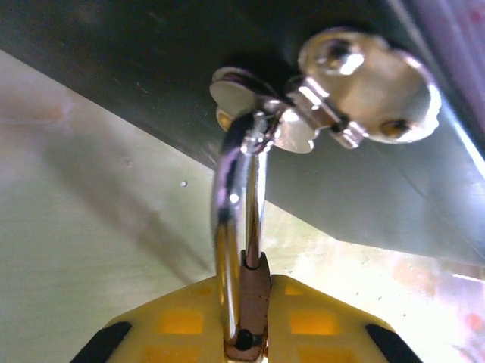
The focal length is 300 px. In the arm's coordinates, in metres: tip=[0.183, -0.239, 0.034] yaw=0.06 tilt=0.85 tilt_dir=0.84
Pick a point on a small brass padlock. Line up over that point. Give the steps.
Small brass padlock: at (258, 299)
Spot straight below the gripper: (208, 261)
Gap right in the picture ≈ -0.008 m (measured parallel to the ground, though from here the point appears right of the landing spot)
Gap up in the picture ≈ -0.002 m
Picture right, in the arm's axes = (cos(yaw), sin(yaw)) = (cos(0.06), sin(0.06)) = (0.998, 0.060)
Picture up, in the arm's axes = (-sin(yaw), cos(yaw)) = (-0.060, 0.998)
Move = gap right × picture right + gap up × picture up = -0.008 × (0.998, 0.060) + (-0.002) × (-0.060, 0.998) = (-0.008, -0.002) m
Goal = tip + move = (0.183, -0.239) + (-0.008, -0.002) = (0.175, -0.241) m
Length of the move = √((-0.008)² + (-0.002)²) = 0.008 m
Already lined up (within 0.02 m)? 0.008 < 0.02, so yes
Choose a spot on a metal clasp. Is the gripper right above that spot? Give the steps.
Metal clasp: at (364, 83)
Spot straight below the gripper: (208, 261)
Gap right in the picture ≈ -0.021 m (measured parallel to the ground, though from here the point appears right of the landing spot)
Gap up in the picture ≈ 0.042 m
Picture right, in the arm's axes = (cos(yaw), sin(yaw)) = (cos(0.06), sin(0.06)) = (0.998, 0.060)
Picture up, in the arm's axes = (-sin(yaw), cos(yaw)) = (-0.060, 0.998)
Move = gap right × picture right + gap up × picture up = -0.021 × (0.998, 0.060) + 0.042 × (-0.060, 0.998) = (-0.023, 0.041) m
Goal = tip + move = (0.183, -0.239) + (-0.023, 0.041) = (0.160, -0.198) m
Length of the move = √((-0.023)² + 0.041²) = 0.047 m
Lined up (within 0.02 m)? 0.047 ≥ 0.02, so no
